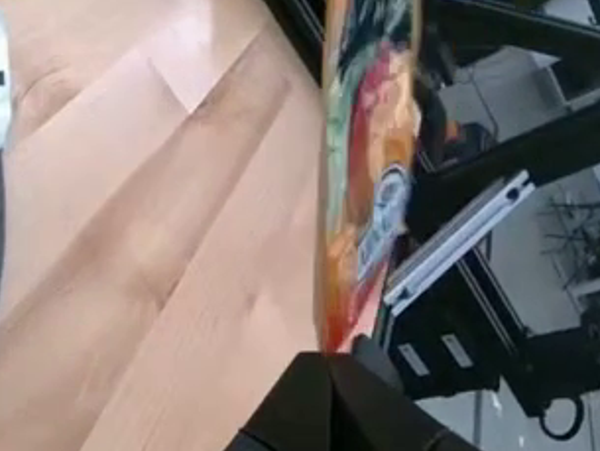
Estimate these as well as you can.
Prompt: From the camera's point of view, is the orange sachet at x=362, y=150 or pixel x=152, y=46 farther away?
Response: Looks like pixel x=152, y=46.

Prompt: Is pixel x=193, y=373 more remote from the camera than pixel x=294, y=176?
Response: no

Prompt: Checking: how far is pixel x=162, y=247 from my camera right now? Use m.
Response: Approximately 0.298 meters.

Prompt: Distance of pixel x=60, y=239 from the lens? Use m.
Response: Roughly 0.250 meters.

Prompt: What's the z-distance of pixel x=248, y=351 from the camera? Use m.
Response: Approximately 0.325 meters.

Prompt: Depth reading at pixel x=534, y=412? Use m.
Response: Roughly 0.672 meters.

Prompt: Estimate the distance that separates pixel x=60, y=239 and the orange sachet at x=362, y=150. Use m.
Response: It's about 0.181 meters.

